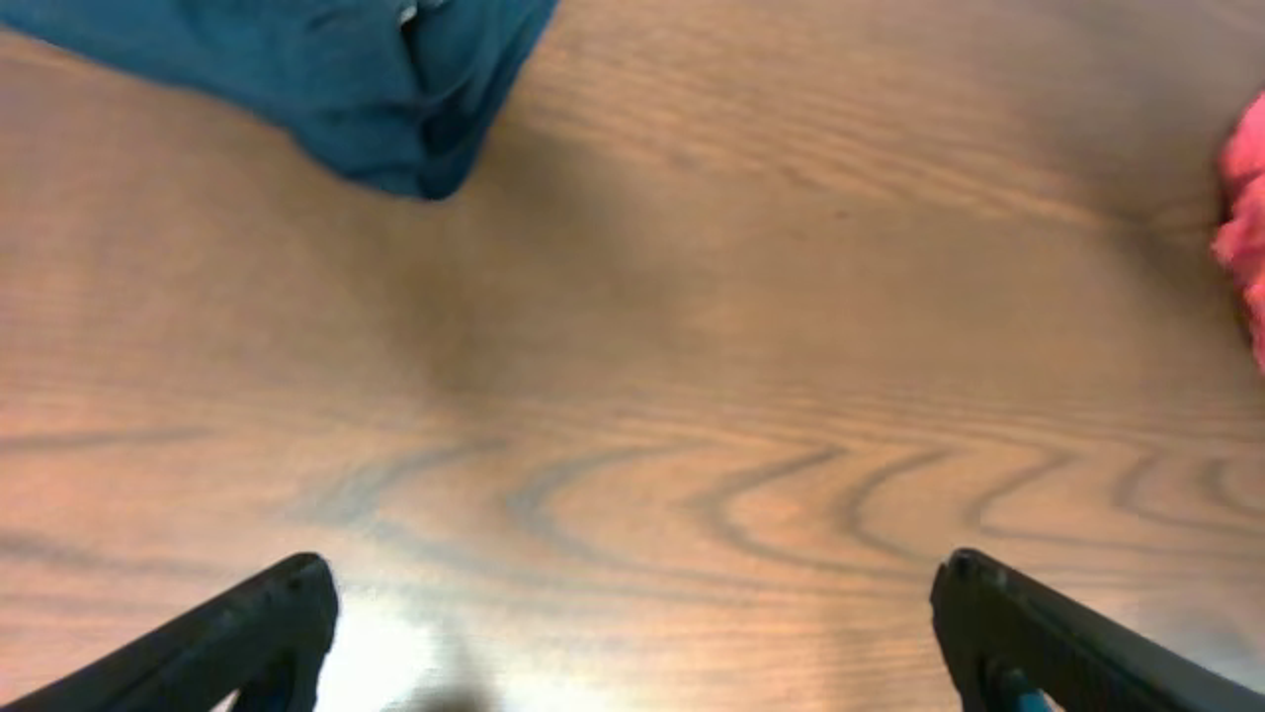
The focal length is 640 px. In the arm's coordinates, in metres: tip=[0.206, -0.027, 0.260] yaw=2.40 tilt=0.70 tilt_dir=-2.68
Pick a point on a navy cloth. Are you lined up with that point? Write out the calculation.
Navy cloth: at (380, 76)
Where the gripper would land, going straight down: (489, 509)
Gap right in the picture ~ -0.066 m
Gap up in the picture ~ 0.198 m
Picture right, in the arm's axes = (cos(yaw), sin(yaw)) = (cos(2.40), sin(2.40)) = (-0.737, 0.675)
Picture up, in the arm's axes = (-sin(yaw), cos(yaw)) = (-0.675, -0.737)
Move = gap right * picture right + gap up * picture up = -0.066 * (-0.737, 0.675) + 0.198 * (-0.675, -0.737) = (-0.085, -0.190) m
New position = tip + move = (0.206, -0.027) + (-0.085, -0.190) = (0.121, -0.217) m
Distance to move = sqrt((-0.085)**2 + (-0.190)**2) = 0.208 m
Lined up (within 0.02 m)? 0.208 >= 0.02, so no
